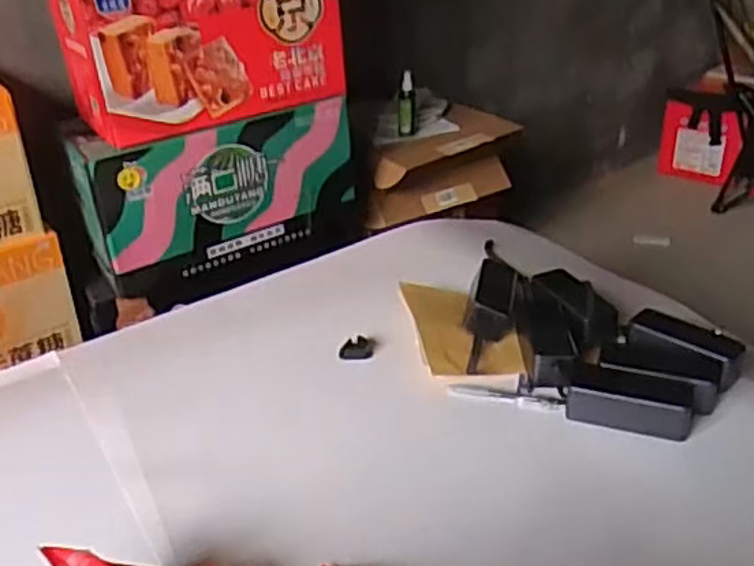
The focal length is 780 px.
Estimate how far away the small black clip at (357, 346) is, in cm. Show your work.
Opposite edges: (339, 348), (375, 347)
Physical span ≈ 4.5 cm
Apparent span = √((375 - 339)² + (348 - 347)²) = 36 px
Distance from the camera = focal length × physical span / apparent span = 780 × 4.5 / 36 = 97.5 cm
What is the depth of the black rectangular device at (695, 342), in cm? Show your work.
Opposite edges: (633, 316), (740, 374)
Physical span ≈ 14.7 cm
Apparent span = √((740 - 633)² + (374 - 316)²) = 122 px
Distance from the camera = focal length × physical span / apparent span = 780 × 14.7 / 122 = 94.0 cm
